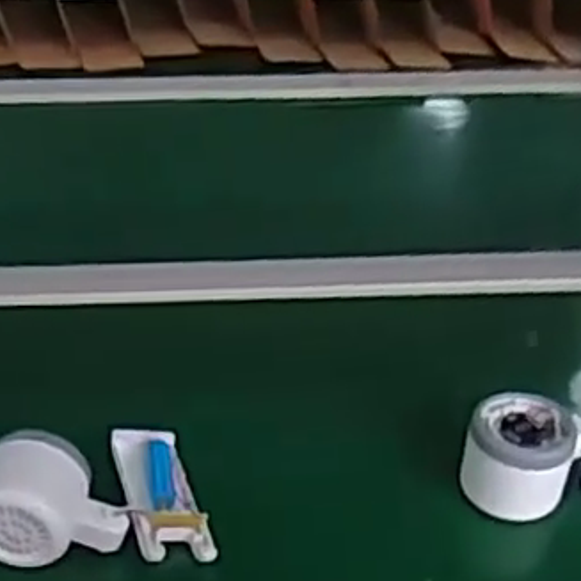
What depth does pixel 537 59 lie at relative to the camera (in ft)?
3.712

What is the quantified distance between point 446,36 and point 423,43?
2.6 centimetres

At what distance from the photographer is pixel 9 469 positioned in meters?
0.578

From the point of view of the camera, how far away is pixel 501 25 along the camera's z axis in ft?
3.778

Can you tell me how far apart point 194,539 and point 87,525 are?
0.060m

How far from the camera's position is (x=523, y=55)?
1.136m

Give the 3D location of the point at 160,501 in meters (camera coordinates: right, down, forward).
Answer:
(-0.072, 0.118, 0.615)

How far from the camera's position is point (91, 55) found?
110.3 cm

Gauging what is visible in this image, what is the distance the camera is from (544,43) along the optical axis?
1143mm

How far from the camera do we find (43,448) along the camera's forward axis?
0.593 meters

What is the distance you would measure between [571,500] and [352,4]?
0.622m

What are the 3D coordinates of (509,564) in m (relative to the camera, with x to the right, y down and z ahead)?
(0.128, 0.162, 0.665)

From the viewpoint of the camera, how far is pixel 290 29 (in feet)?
3.689

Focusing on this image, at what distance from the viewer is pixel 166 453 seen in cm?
64.4

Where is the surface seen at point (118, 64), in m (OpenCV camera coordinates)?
(-0.168, -0.217, 1.107)

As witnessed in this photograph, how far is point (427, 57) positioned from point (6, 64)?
0.403m
